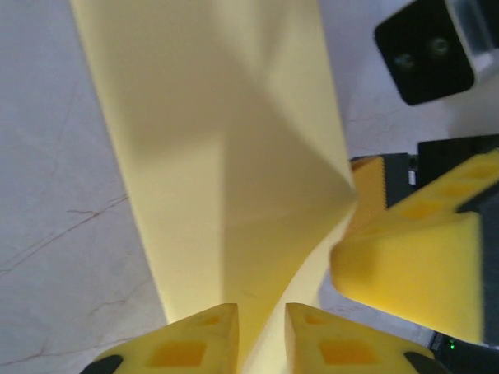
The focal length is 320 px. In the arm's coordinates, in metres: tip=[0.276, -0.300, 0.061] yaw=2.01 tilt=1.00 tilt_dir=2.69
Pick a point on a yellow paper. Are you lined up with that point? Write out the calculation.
Yellow paper: at (215, 88)
Going straight down, the gripper lands at: (177, 302)
Gap right in the image ≈ 0.012 m
Gap up in the image ≈ 0.084 m
Image right, in the arm's axes = (cos(yaw), sin(yaw)) = (cos(2.01), sin(2.01)) = (-0.425, 0.905)
Image up, in the arm's axes = (-sin(yaw), cos(yaw)) = (-0.905, -0.425)
Move = gap right · image right + gap up · image up = 0.012 · (-0.425, 0.905) + 0.084 · (-0.905, -0.425) = (-0.081, -0.025) m
New position = tip + move = (0.276, -0.300) + (-0.081, -0.025) = (0.195, -0.325) m
Distance to move = √((-0.081)² + (-0.025)²) = 0.085 m
Lined up (within 0.02 m)? 0.085 ≥ 0.02, so no
